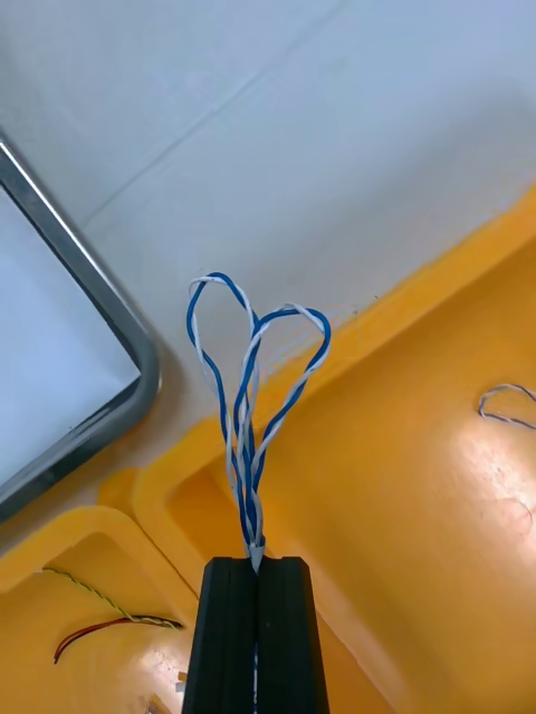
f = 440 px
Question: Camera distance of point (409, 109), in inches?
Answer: Around 9.7 inches.

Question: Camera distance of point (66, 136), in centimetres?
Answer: Around 25.5 centimetres.

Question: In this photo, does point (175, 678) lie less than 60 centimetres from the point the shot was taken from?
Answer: Yes.

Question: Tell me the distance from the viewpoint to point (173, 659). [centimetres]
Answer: Around 30.1 centimetres.

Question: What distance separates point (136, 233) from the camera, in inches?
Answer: Around 10.3 inches.

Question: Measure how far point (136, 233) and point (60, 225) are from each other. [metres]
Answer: Around 0.042 metres.

